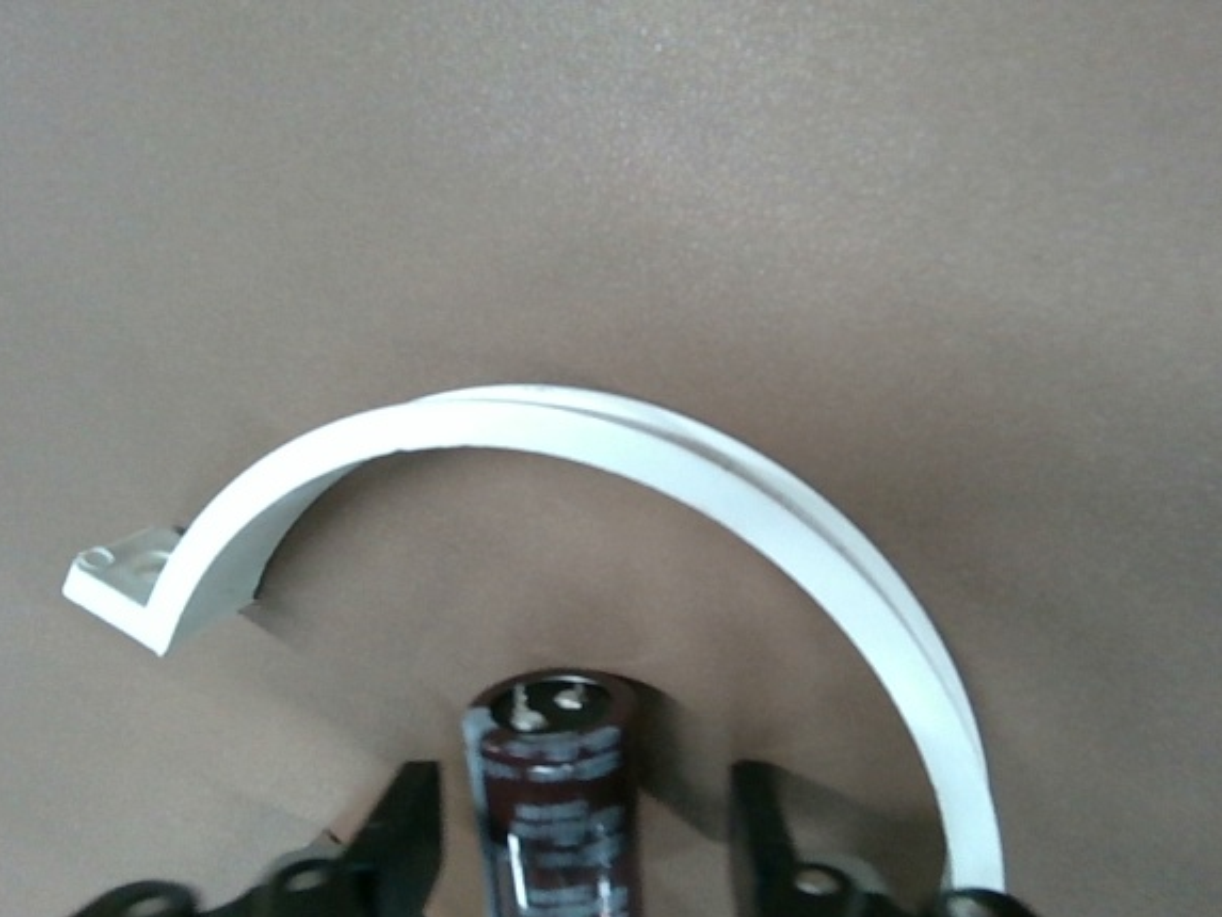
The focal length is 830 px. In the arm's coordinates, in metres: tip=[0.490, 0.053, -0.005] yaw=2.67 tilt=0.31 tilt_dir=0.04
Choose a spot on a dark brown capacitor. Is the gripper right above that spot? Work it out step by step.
Dark brown capacitor: pixel (553, 822)
Going straight down, the gripper lands at: (581, 833)
Gap right in the picture ~ 0.005 m (measured parallel to the ground, though from here the point appears left of the landing spot)
Gap up in the picture ~ 0.021 m
Picture right, in the arm's axes = (cos(yaw), sin(yaw)) = (cos(2.67), sin(2.67)) = (-0.891, 0.454)
Picture up, in the arm's axes = (-sin(yaw), cos(yaw)) = (-0.454, -0.891)
Move = gap right * picture right + gap up * picture up = 0.005 * (-0.891, 0.454) + 0.021 * (-0.454, -0.891) = (-0.014, -0.016) m
New position = tip + move = (0.490, 0.053) + (-0.014, -0.016) = (0.476, 0.037) m
Distance to move = sqrt((-0.014)**2 + (-0.016)**2) = 0.021 m
Lined up (within 0.02 m)? 0.021 >= 0.02, so no
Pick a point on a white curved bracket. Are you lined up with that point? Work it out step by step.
White curved bracket: pixel (585, 436)
Going straight down, the gripper lands at: (581, 833)
Gap right in the picture ~ 0.011 m
Gap up in the picture ~ 0.083 m
Picture right, in the arm's axes = (cos(yaw), sin(yaw)) = (cos(2.67), sin(2.67)) = (-0.891, 0.454)
Picture up, in the arm's axes = (-sin(yaw), cos(yaw)) = (-0.454, -0.891)
Move = gap right * picture right + gap up * picture up = 0.011 * (-0.891, 0.454) + 0.083 * (-0.454, -0.891) = (-0.047, -0.069) m
New position = tip + move = (0.490, 0.053) + (-0.047, -0.069) = (0.443, -0.016) m
Distance to move = sqrt((-0.047)**2 + (-0.069)**2) = 0.083 m
Lined up (within 0.02 m)? 0.083 >= 0.02, so no
